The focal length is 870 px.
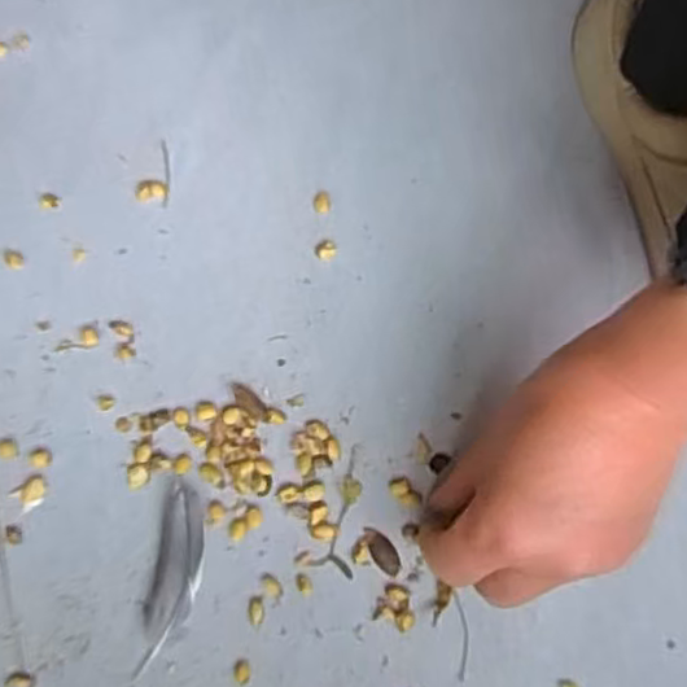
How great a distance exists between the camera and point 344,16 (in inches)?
18.42

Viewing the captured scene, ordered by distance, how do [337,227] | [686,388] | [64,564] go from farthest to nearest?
[337,227]
[64,564]
[686,388]

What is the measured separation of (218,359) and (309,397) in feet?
0.153

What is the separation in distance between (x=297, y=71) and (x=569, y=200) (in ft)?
0.515

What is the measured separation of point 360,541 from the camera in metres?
0.393

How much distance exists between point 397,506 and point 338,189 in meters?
0.159

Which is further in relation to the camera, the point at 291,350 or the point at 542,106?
the point at 542,106

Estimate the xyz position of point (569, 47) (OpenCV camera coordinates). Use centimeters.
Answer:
(12.1, -16.0, 46.5)

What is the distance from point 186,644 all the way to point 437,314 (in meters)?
0.189

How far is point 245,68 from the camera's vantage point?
45.2 cm

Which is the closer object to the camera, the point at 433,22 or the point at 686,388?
the point at 686,388

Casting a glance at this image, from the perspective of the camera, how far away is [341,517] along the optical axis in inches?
15.55

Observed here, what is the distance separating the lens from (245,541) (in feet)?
1.276

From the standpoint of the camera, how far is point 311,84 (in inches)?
17.87

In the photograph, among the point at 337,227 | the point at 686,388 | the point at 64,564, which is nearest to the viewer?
the point at 686,388

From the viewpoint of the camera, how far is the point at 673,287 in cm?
28.2

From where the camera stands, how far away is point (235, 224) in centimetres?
42.9

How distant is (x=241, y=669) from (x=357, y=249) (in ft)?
0.656

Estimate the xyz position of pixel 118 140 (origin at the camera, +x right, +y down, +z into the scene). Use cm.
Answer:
(-11.7, -10.5, 43.8)

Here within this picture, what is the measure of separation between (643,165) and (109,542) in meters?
0.302

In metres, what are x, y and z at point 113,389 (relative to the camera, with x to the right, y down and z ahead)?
(-0.109, 0.021, 0.405)

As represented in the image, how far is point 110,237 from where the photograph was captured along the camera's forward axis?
425 millimetres

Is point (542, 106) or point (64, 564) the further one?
point (542, 106)
